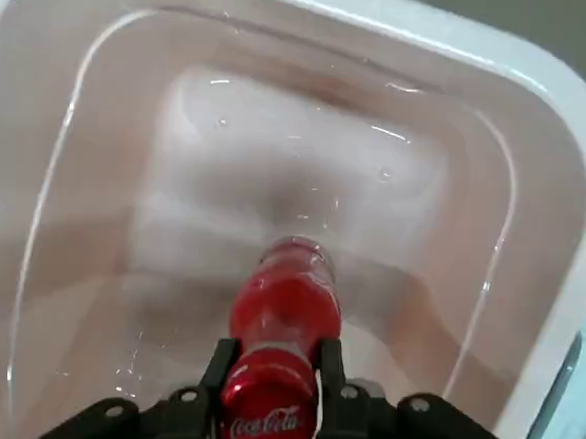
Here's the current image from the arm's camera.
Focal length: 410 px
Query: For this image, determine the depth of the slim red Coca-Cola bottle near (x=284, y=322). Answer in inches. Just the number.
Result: 6.0
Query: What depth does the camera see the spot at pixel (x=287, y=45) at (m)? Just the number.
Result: 0.200
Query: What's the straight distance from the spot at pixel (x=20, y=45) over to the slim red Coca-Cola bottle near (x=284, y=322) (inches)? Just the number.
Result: 5.5
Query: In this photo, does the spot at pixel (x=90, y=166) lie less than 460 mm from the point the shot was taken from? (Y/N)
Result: Y
